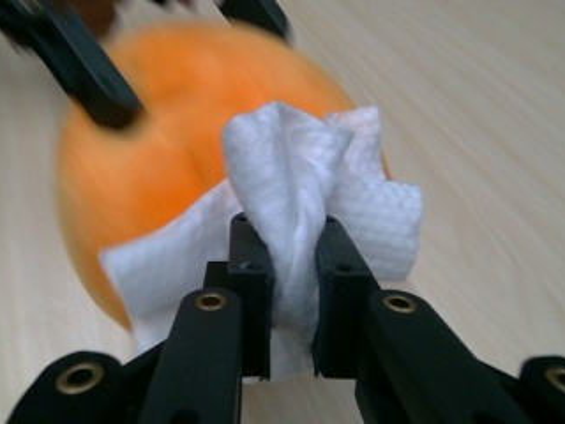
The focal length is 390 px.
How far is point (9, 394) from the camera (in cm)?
15.5
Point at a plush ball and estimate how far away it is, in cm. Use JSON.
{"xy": [205, 71], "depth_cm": 13.5}
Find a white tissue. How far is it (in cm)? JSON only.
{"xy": [302, 159], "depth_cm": 9.6}
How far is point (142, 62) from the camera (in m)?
0.134
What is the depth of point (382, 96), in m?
0.270
